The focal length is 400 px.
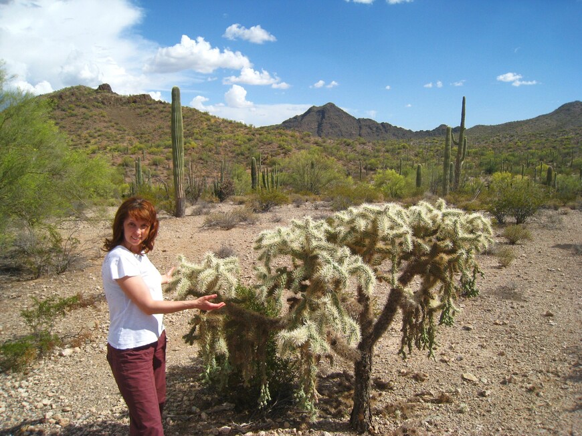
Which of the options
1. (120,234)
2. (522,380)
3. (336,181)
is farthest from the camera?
(336,181)

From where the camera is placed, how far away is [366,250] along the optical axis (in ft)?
12.5

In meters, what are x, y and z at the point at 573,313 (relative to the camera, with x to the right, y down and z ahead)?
(4.48, 1.52, 6.40)

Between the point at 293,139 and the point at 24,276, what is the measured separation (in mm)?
40118

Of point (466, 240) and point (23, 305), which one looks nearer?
point (466, 240)

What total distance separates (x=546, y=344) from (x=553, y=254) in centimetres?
588

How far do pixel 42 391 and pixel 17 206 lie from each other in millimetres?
4275

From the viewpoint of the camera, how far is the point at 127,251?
264 centimetres

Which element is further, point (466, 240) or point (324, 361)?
point (324, 361)

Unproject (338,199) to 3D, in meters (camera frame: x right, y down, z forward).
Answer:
(2.15, -0.85, 18.42)

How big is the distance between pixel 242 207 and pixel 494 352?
12744 mm

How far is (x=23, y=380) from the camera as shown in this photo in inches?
183

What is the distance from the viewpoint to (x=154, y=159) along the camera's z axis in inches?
1330

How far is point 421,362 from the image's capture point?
5.23 metres

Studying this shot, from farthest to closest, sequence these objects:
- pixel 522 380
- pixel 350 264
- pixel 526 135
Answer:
pixel 526 135
pixel 522 380
pixel 350 264

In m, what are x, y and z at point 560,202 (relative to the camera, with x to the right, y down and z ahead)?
(13.23, -0.75, 19.81)

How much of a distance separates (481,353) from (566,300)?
2728 mm

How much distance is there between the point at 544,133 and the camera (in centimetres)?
5112

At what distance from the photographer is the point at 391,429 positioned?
152 inches

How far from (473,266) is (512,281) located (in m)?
4.97

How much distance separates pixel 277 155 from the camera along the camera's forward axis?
39.1 m

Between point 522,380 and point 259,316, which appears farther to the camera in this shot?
point 522,380

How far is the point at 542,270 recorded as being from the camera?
898cm
